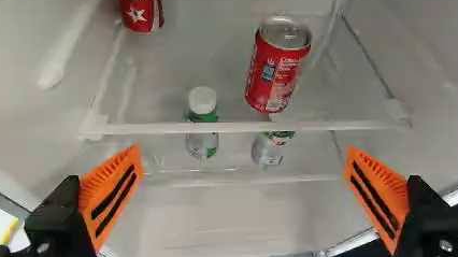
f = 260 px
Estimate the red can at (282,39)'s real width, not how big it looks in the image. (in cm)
4.9
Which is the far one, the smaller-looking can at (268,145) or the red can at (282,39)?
smaller-looking can
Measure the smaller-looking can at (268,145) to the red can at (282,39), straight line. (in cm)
20.0
